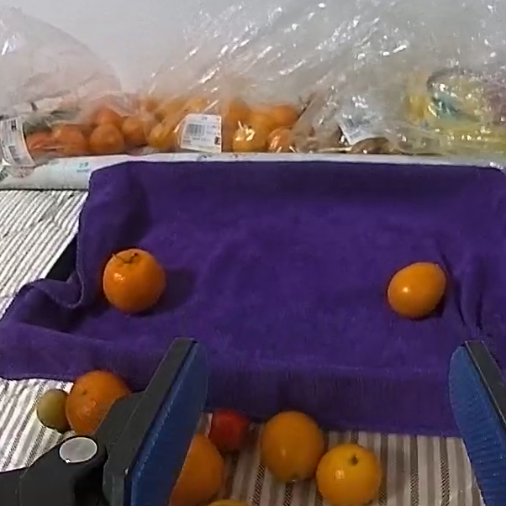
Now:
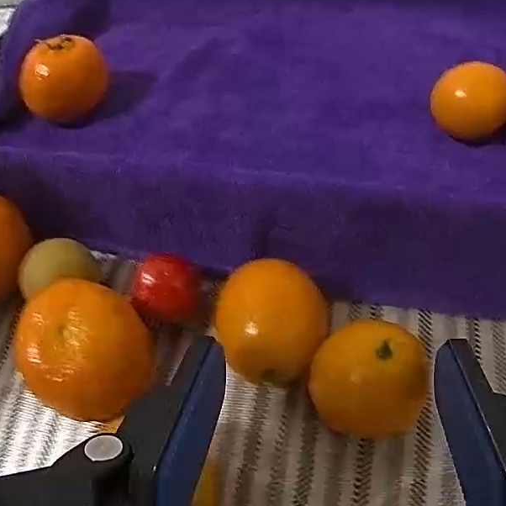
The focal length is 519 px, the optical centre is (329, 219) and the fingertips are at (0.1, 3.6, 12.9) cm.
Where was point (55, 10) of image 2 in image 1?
[110, 215]
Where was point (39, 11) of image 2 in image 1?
[99, 216]
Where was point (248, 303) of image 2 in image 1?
[278, 436]
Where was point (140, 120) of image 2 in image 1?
[190, 311]
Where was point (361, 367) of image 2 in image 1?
[342, 469]
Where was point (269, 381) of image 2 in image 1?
[293, 480]
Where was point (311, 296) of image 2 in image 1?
[314, 429]
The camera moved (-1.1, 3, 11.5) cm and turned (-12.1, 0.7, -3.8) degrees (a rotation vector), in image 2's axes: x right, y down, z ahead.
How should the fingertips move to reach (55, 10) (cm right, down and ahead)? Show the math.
Match in image 1: (110, 215)
Lens distortion: too large to triangulate
Estimated depth ≈ 26.2 cm
Right of the camera ≈ -16.5 cm
Down from the camera ≈ -12.6 cm
From the fingertips = (right, down, depth) - fingertips = (-16.5, -12.6, 26.2) - (0.1, 3.6, 12.9) = (-16.6, -16.2, 13.3) cm
Would the fingertips close on that exact spot? no
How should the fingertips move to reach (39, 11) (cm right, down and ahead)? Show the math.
Match in image 1: (99, 216)
Lens distortion: too large to triangulate
Estimated depth ≈ 25.6 cm
Right of the camera ≈ -17.3 cm
Down from the camera ≈ -12.4 cm
From the fingertips = (right, down, depth) - fingertips = (-17.3, -12.4, 25.6) - (0.1, 3.6, 12.9) = (-17.4, -16.0, 12.7) cm
Would the fingertips close on that exact spot? no
